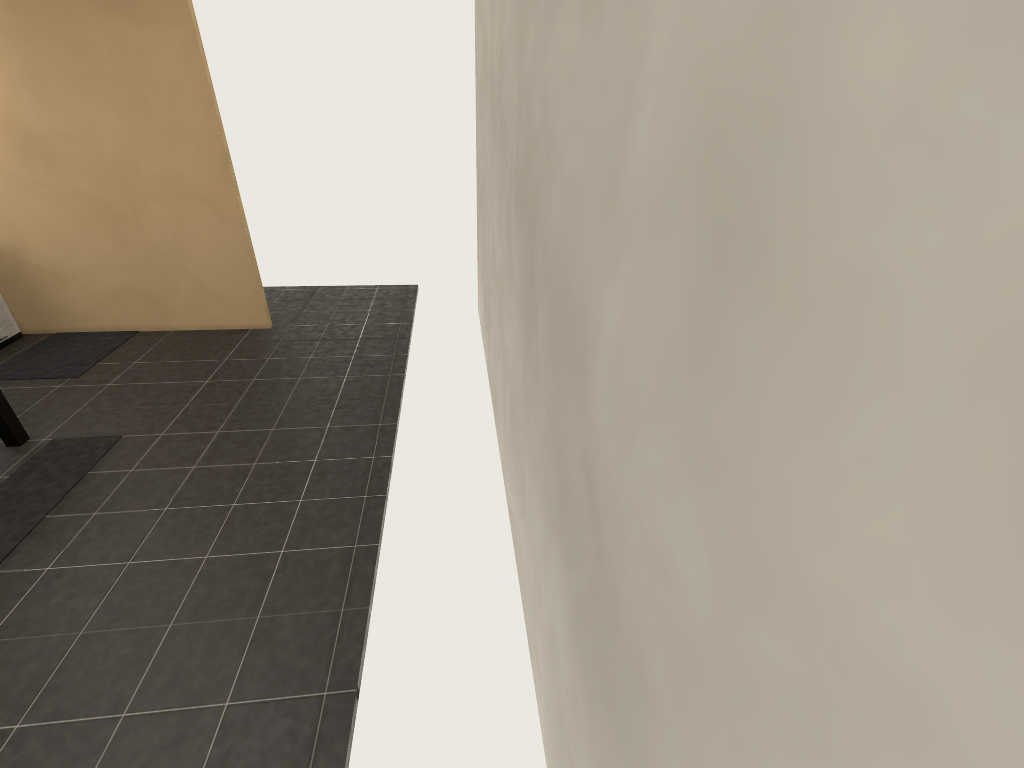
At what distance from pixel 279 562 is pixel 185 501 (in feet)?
2.198

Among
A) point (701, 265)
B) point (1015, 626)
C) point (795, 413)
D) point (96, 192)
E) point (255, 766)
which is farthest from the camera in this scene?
point (96, 192)

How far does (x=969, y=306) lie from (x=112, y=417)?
3.662 metres

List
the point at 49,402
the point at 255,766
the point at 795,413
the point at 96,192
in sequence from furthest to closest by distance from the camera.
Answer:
the point at 96,192
the point at 49,402
the point at 255,766
the point at 795,413

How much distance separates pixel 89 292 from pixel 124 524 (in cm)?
249.6

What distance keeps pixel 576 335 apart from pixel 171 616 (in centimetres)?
189.3

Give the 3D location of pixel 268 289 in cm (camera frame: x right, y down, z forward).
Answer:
(-240.9, -93.5, 473.1)

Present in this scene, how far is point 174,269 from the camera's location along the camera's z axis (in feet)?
11.890

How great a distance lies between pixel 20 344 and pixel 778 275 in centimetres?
506.5

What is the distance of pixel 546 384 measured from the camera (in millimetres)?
1171

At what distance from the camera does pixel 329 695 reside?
1545 mm

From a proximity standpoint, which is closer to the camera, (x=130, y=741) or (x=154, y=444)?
(x=130, y=741)

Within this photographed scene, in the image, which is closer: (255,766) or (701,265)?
(701,265)

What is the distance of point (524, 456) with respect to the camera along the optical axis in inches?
63.73

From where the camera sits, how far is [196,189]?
132.68 inches

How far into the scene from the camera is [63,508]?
2201 mm

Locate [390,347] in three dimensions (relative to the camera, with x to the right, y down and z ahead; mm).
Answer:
(-941, -283, 3705)

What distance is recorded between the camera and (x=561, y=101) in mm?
910

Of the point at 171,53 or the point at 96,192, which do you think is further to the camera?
the point at 96,192

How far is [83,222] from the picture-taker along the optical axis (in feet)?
11.130

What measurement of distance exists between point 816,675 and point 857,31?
0.373 meters

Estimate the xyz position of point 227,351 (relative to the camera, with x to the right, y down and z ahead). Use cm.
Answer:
(-212.8, -24.3, 357.7)

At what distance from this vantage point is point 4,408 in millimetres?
2488
